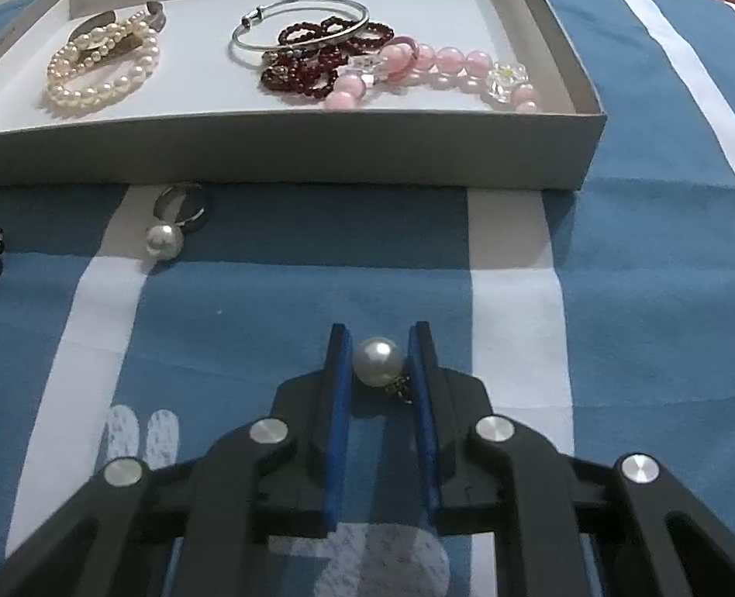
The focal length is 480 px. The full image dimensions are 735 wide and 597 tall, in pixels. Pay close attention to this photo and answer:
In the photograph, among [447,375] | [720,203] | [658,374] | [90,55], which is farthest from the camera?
[90,55]

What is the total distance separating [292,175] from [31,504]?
0.139m

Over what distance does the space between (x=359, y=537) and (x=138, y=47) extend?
0.873 ft

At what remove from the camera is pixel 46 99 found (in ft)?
0.676

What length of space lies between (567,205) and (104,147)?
6.62 inches

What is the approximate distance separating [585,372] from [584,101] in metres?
0.092

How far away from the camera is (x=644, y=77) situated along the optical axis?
0.198m

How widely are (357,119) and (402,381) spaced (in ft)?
0.249

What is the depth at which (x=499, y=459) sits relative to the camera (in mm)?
76

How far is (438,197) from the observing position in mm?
159

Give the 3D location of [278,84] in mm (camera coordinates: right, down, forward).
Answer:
(-39, -92, 189)

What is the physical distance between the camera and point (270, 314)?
0.455 feet

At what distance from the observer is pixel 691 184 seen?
0.159 meters

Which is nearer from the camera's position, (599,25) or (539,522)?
(539,522)

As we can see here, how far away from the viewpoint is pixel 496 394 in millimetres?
124

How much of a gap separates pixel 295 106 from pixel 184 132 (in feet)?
0.201

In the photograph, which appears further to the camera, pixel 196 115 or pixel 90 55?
pixel 90 55

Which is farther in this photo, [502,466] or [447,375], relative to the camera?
[447,375]

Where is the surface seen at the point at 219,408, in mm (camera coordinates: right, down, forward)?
(-40, 31, 124)

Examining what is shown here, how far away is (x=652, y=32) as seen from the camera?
0.741 ft

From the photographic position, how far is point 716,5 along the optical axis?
262mm

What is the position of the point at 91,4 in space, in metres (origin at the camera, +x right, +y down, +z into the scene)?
(-0.214, -0.211, 0.264)

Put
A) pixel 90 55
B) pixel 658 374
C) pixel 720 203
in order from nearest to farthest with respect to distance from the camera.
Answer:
pixel 658 374
pixel 720 203
pixel 90 55
